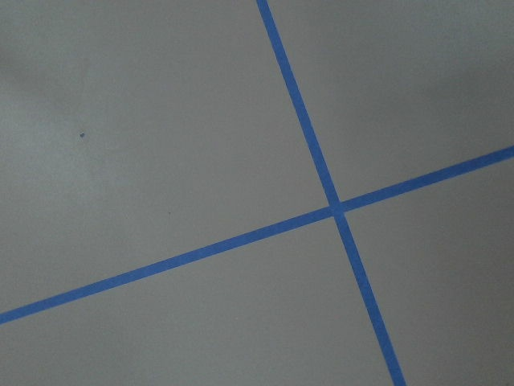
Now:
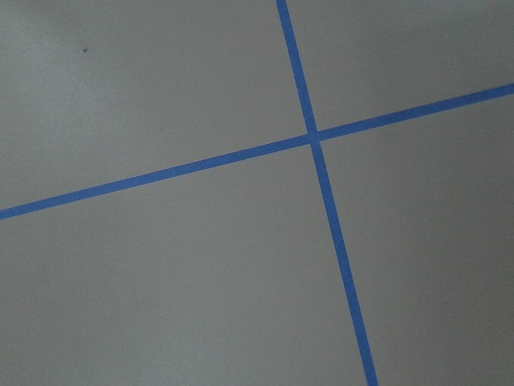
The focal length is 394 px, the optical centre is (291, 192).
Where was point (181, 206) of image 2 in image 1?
[197, 296]
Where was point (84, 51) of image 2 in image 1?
[81, 135]
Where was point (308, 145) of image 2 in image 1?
[332, 218]
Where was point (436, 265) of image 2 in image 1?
[488, 341]
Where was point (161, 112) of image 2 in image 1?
[168, 195]
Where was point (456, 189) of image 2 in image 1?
[499, 253]
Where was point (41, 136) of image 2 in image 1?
[39, 230]
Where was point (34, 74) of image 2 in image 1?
[29, 164]
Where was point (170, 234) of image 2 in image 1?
[187, 329]
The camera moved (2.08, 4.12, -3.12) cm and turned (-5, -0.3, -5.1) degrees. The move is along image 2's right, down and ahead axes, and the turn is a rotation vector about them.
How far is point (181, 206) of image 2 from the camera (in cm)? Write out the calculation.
In image 1: (197, 296)
Lens distortion: small
Corrected for the turn = (197, 296) rotated by (5, 0.3, 5.1) degrees = (194, 251)
Disparity in y = 251 − 206 = 45 px
Pixels from centre = 251 − 192 = 59 px
Depth = (focal length × move down − pixels from centre × move ahead) ÷ disparity = (394 × 4.12 − 59 × (-3.12)) ÷ 45 = (1623.28 − (-184.08)) ÷ 45 = 1807.36 ÷ 45 = 40.2 cm
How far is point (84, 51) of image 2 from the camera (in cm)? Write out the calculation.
In image 1: (81, 135)
Lens distortion: small
Corrected for the turn = (81, 135) rotated by (5, 0.3, 5.1) degrees = (87, 81)
Disparity in y = 81 − 51 = 30 px
Pixels from centre = 81 − 192 = -111 px
Depth = (focal length × move down − pixels from centre × move ahead) ÷ disparity = (394 × 4.12 − (-111) × (-3.12)) ÷ 30 = (1623.28 − 346.32) ÷ 30 = 1276.96 ÷ 30 = 42.6 cm
